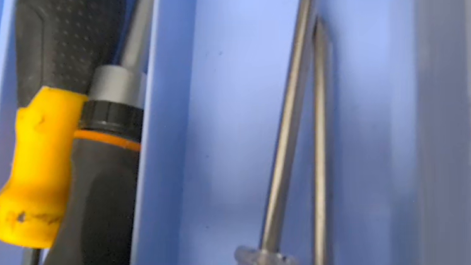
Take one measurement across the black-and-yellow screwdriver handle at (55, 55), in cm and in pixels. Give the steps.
Actual size ≈ 2.7 cm
Endpoints: (15, 50), (108, 63)
Size in pixels = √((108 - 15)² + (63 - 50)²) = 94 px
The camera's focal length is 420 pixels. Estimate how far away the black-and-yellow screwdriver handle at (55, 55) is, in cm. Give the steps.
Distance from the camera = focal length · actual size / size in pixels = 420 · 2.7 / 94 = 12.1 cm
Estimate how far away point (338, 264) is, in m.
0.104
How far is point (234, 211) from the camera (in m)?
0.119
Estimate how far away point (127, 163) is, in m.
0.113
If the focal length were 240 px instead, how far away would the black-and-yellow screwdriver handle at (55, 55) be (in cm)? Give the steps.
Distance from the camera = focal length · actual size / size in pixels = 240 · 2.7 / 94 = 6.9 cm
